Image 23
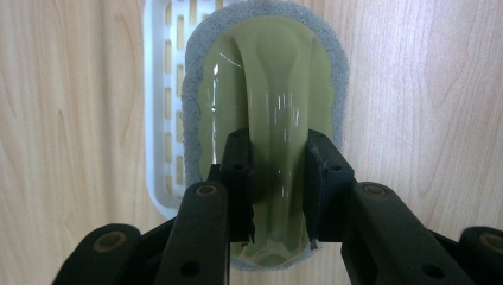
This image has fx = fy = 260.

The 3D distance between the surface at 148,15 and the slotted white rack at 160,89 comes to 0.05 m.
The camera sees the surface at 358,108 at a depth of 0.17 m.
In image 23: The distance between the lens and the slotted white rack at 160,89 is 0.18 m.
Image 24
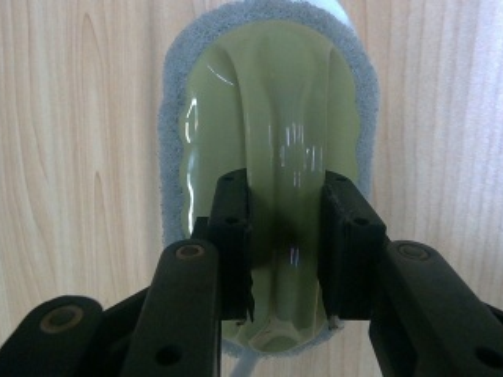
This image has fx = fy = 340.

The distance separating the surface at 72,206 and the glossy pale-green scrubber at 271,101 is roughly 0.20 m.
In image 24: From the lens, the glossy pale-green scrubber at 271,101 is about 0.09 m away.
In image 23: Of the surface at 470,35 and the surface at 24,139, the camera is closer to the surface at 470,35.
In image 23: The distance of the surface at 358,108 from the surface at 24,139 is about 0.28 m.
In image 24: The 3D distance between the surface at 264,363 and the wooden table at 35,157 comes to 0.21 m.
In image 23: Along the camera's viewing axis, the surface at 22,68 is 0.21 m out.
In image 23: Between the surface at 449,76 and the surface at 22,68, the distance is 0.32 m.
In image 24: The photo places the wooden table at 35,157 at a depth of 0.24 m.
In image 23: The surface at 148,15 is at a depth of 0.18 m.
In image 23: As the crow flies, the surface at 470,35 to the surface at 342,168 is 0.15 m.
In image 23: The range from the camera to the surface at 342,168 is 0.08 m.
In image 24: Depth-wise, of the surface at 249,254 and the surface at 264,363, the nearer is the surface at 249,254.
